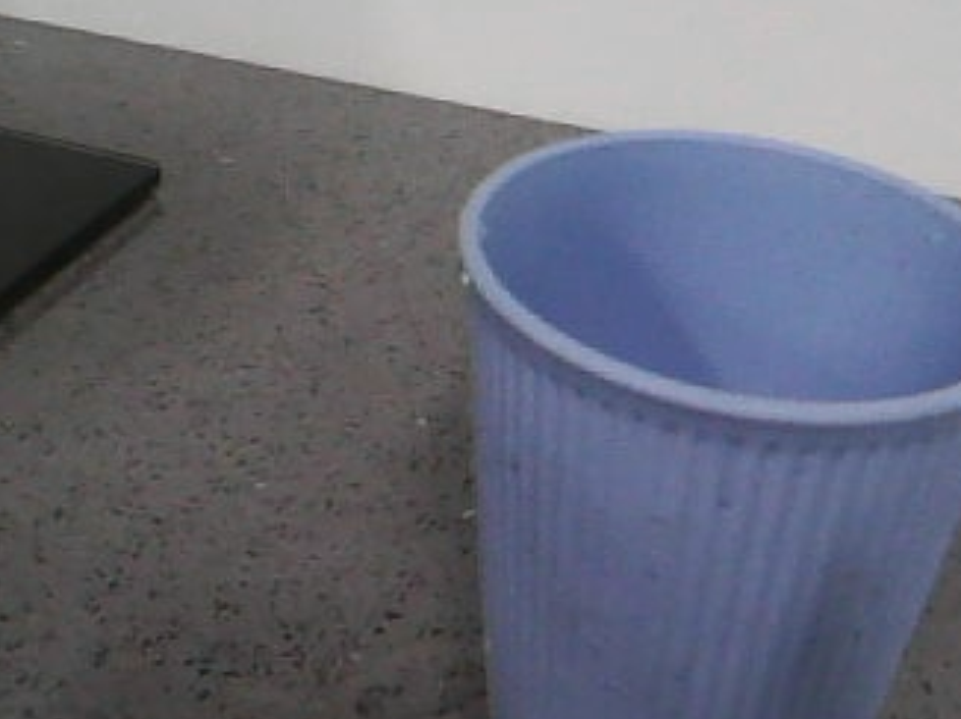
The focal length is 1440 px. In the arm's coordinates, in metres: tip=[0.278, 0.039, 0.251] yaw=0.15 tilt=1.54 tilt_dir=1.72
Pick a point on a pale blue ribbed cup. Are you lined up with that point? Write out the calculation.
Pale blue ribbed cup: at (753, 349)
Going straight down, the gripper lands: below the picture
Error right in the picture ≈ 0.047 m
Error up in the picture ≈ 0.115 m
Picture right, in the arm's axes = (cos(yaw), sin(yaw)) = (cos(0.15), sin(0.15)) = (0.989, 0.149)
Picture up, in the arm's axes = (-sin(yaw), cos(yaw)) = (-0.149, 0.989)
Move = error right × picture right + error up × picture up = 0.047 × (0.989, 0.149) + 0.115 × (-0.149, 0.989) = (0.029, 0.121) m
New position = tip + move = (0.278, 0.039) + (0.029, 0.121) = (0.307, 0.160) m
Length of the move = √(0.029² + 0.121²) = 0.124 m
Lined up (within 0.02 m)? 0.124 ≥ 0.02, so no
